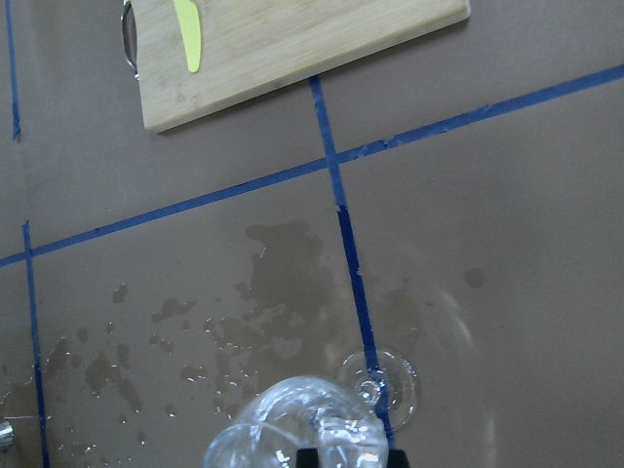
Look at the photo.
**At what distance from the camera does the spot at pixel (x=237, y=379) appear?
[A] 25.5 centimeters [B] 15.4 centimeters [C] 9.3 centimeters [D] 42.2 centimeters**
[D]

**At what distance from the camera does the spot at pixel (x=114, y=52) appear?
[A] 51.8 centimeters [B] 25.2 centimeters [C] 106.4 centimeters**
[A]

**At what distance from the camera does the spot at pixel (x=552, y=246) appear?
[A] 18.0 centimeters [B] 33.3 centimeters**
[B]

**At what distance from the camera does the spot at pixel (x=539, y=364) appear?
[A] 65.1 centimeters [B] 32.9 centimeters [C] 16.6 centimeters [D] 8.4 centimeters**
[B]

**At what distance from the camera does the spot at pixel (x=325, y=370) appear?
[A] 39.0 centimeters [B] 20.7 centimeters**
[A]

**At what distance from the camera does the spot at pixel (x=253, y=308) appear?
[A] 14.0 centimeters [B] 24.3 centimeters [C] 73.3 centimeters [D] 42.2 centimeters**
[D]

